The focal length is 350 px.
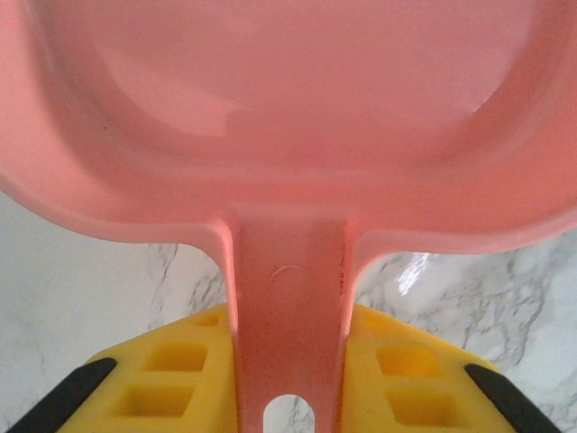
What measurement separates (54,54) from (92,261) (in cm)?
8.6

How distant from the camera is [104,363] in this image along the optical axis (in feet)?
0.206

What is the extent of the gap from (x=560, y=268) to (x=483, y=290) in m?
0.029

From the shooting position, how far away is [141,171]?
88 mm

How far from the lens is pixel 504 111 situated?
9.1 cm

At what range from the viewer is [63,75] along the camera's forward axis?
89mm

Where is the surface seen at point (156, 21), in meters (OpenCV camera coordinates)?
(-0.034, -0.050, 0.090)

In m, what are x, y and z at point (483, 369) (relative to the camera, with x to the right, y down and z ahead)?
(0.036, 0.028, 0.064)

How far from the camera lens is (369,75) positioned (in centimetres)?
9.4

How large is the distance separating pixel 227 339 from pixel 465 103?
8.5 centimetres

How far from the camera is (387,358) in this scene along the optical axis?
7.3 centimetres

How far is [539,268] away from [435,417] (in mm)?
102

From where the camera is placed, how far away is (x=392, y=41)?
0.091 meters

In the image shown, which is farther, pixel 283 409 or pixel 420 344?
pixel 283 409

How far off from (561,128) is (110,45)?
0.364 ft

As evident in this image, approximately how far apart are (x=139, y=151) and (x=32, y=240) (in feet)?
0.286

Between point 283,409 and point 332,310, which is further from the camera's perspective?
point 283,409

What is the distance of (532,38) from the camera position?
0.289 ft

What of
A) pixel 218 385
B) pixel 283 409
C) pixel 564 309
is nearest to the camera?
pixel 218 385

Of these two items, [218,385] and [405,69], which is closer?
[218,385]

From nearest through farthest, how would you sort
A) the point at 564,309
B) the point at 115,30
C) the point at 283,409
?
the point at 115,30, the point at 564,309, the point at 283,409

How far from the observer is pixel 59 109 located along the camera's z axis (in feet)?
0.283

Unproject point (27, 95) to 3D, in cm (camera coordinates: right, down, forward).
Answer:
(-5.9, -2.7, 8.0)
